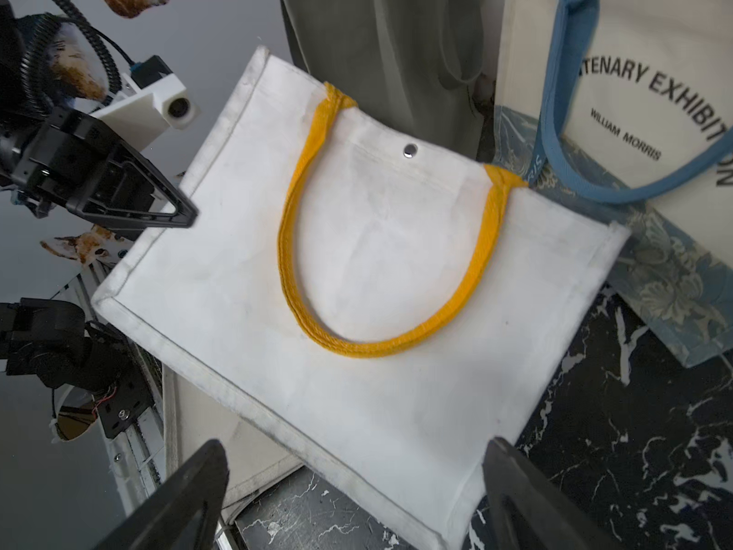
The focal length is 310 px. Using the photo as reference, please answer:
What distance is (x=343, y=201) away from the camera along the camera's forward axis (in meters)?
0.236

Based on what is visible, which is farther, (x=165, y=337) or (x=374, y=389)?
(x=165, y=337)

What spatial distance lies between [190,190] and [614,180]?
376 mm

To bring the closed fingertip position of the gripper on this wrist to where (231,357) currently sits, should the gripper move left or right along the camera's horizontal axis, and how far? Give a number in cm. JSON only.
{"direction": "left", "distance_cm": 9.8}

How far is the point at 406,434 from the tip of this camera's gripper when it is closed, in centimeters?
12.1

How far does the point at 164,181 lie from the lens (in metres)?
0.244

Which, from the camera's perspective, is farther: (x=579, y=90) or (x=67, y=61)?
(x=67, y=61)

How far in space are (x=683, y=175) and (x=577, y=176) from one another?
7.7cm

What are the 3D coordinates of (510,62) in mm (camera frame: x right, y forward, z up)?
(160, 350, 221)

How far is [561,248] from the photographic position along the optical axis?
8.15 inches

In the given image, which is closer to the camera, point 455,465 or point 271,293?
point 455,465

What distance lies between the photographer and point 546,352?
0.197 m

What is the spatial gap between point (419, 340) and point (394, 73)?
9.23 inches

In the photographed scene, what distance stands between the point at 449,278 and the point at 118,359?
1.690ft

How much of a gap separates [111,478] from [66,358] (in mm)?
158

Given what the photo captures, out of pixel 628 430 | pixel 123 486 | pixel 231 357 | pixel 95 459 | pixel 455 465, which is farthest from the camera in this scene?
pixel 95 459

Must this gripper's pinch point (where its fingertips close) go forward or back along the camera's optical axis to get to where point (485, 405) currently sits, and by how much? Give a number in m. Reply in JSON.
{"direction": "forward", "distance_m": 0.104}

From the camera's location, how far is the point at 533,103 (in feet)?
1.157

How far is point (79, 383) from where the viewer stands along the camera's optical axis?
1.364ft

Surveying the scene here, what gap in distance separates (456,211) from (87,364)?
518mm

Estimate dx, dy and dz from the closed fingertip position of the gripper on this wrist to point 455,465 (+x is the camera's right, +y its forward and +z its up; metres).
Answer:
(0.059, 0.101, -0.061)

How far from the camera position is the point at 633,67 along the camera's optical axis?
9.44 inches

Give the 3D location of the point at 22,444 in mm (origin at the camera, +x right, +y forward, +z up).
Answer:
(-531, 453, -244)

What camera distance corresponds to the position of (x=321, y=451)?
0.680ft

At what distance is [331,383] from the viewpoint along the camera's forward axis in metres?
0.214

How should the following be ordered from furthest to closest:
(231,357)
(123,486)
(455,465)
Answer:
(123,486) > (231,357) > (455,465)

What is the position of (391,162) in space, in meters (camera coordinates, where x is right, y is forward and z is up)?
(0.018, 0.236, 0.079)
